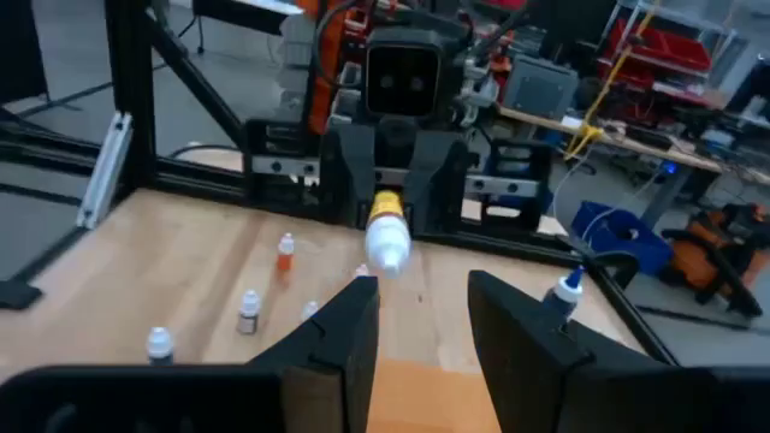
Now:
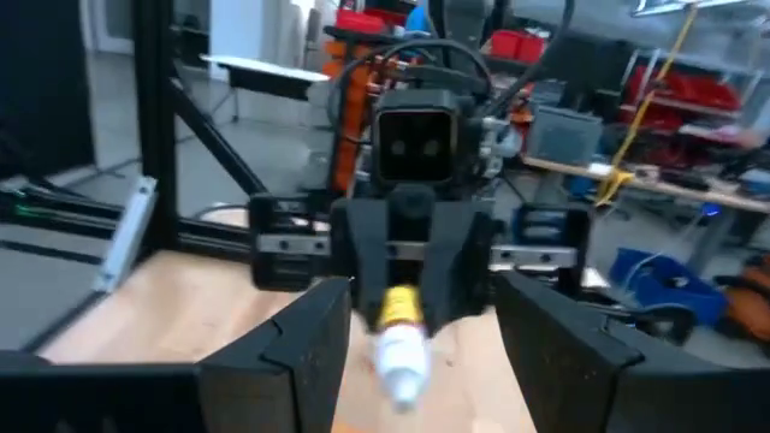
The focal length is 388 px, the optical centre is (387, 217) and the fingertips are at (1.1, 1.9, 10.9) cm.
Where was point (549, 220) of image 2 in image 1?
[517, 156]
